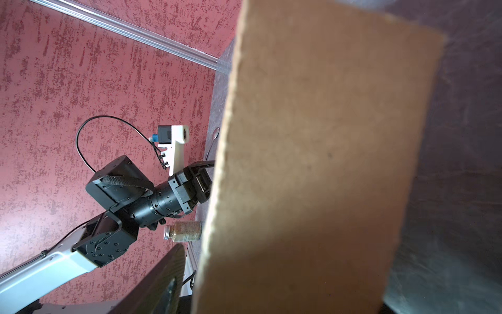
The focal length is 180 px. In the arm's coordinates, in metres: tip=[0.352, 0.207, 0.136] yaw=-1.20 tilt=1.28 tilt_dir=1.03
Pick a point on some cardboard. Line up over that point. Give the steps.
Cardboard: pixel (328, 263)
Where the gripper would land: (376, 243)
Error right in the picture ≈ 0.052 m (measured in the arm's xy plane; from this camera angle, the point appears left of the landing spot)
Error up in the picture ≈ 0.002 m
Picture right, in the arm's axes = (cos(yaw), sin(yaw)) = (cos(-1.20), sin(-1.20)) = (0.362, -0.932)
Picture up, in the arm's axes = (-sin(yaw), cos(yaw)) = (0.932, 0.362)
Move = error right × picture right + error up × picture up = 0.052 × (0.362, -0.932) + 0.002 × (0.932, 0.362) = (0.021, -0.048) m
Target = tip + move = (0.352, 0.207) + (0.021, -0.048) = (0.373, 0.159) m
Length of the move = √(0.021² + (-0.048)²) = 0.052 m
Lined up already (within 0.02 m)? 0.052 ≥ 0.02, so no
